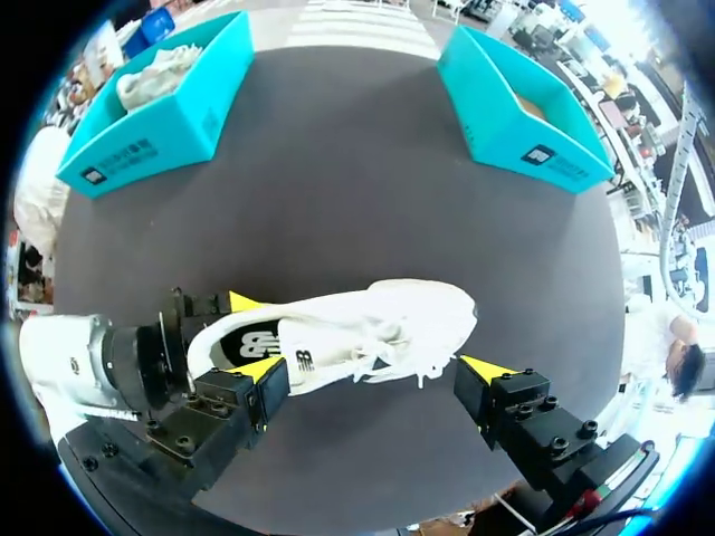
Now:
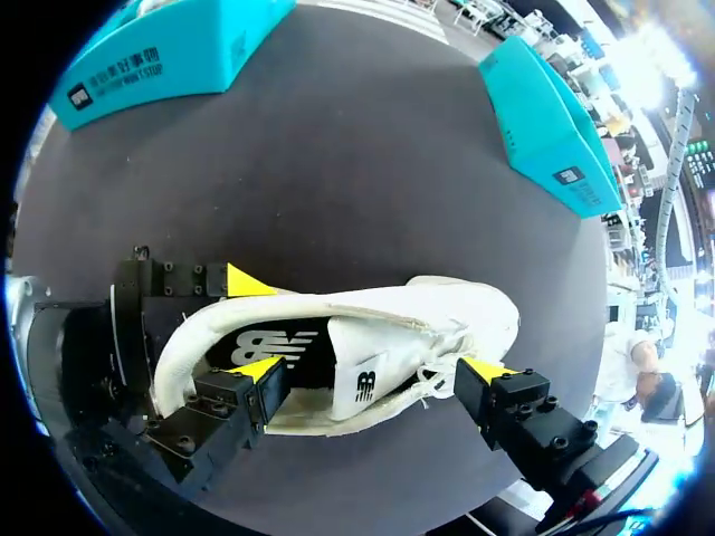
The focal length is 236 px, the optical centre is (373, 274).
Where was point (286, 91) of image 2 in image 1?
[257, 144]
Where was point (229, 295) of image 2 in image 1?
[232, 311]
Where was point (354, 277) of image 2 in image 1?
[325, 288]
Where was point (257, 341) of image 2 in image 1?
[255, 339]
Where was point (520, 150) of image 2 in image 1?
[483, 141]
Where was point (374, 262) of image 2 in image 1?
[341, 274]
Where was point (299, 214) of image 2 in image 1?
[279, 246]
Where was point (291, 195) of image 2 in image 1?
[270, 232]
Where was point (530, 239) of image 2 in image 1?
[507, 227]
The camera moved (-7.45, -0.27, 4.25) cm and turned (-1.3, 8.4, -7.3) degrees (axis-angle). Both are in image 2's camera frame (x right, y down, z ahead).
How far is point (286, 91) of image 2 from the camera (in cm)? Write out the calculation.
Same point in image 1: (257, 144)
Lens distortion: too large to triangulate
Depth by eye: about 18.9 cm
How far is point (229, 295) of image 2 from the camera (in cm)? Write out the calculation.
Same point in image 1: (232, 311)
Lens distortion: too large to triangulate
Depth by eye: about 12.1 cm
